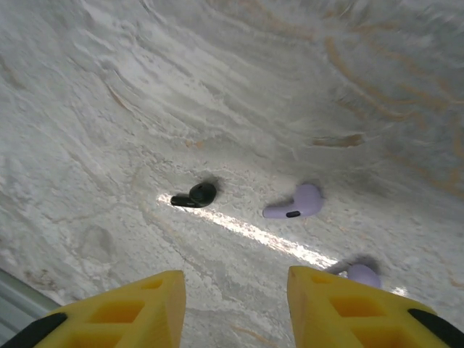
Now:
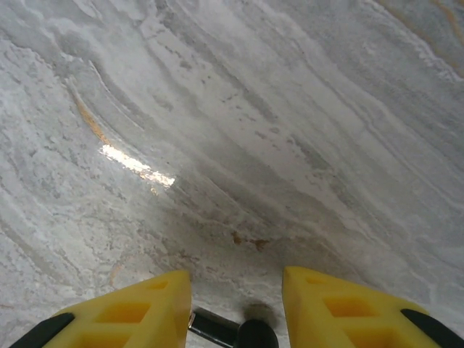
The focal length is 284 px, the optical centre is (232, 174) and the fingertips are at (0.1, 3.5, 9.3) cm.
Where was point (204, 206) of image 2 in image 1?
[169, 129]
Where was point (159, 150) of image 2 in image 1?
[145, 104]
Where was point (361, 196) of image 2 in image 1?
[239, 104]
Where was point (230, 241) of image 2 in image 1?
[185, 146]
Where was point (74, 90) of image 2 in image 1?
[108, 85]
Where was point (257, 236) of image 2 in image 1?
[196, 140]
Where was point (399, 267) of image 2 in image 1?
[271, 141]
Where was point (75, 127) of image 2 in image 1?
[110, 103]
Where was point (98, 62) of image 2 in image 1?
[117, 69]
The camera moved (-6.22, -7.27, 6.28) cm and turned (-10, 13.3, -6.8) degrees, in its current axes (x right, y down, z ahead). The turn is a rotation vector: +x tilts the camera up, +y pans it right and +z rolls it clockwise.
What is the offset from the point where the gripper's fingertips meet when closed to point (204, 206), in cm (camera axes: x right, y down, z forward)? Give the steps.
In image 1: (169, 129)
Lens distortion: small
Without the rotation = (169, 129) rotated by (10, -13.3, 6.8) degrees = (99, 57)
Parallax in y = 57 − 206 = -149 px
Pixels from centre = 57 − 174 = -117 px
Depth = (focal length × move down − pixels from centre × move ahead) ÷ parallax = (284 × (-7.27) − (-117) × 6.28) ÷ (-149) = (-2064.68 − (-734.76)) ÷ (-149) = -1329.92 ÷ (-149) = 8.9 cm
Right of the camera = (x − centre x) × depth ÷ focal length = (204 − 232) × 8.9 ÷ 284 = -0.9 cm
Down from the camera = (y − centre y) × depth ÷ focal length = (206 − 174) × 8.9 ÷ 284 = 1.0 cm
From the fingertips = (right, down, depth) − fingertips = (-0.9, 1.0, 8.9) − (0.1, 3.5, 9.3) = (-1.0, -2.5, -0.4) cm
Between the fingers? no
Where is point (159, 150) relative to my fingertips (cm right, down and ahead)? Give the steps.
In image 1: (145, 104)
Lens distortion: small
Without the rotation = (145, 104) rotated by (10, -13.3, 6.8) degrees = (71, 21)
Parallax in y = 21 − 150 = -129 px
Pixels from centre = 21 − 174 = -153 px
Depth = (focal length × move down − pixels from centre × move ahead) ÷ parallax = (284 × (-7.27) − (-153) × 6.28) ÷ (-129) = (-2064.68 − (-960.84)) ÷ (-129) = -1103.84 ÷ (-129) = 8.6 cm
Right of the camera = (x − centre x) × depth ÷ focal length = (159 − 232) × 8.6 ÷ 284 = -2.2 cm
Down from the camera = (y − centre y) × depth ÷ focal length = (150 − 174) × 8.6 ÷ 284 = -0.7 cm
From the fingertips = (right, down, depth) − fingertips = (-2.2, -0.7, 8.6) − (0.1, 3.5, 9.3) = (-2.3, -4.2, -0.7) cm
Between the fingers? no
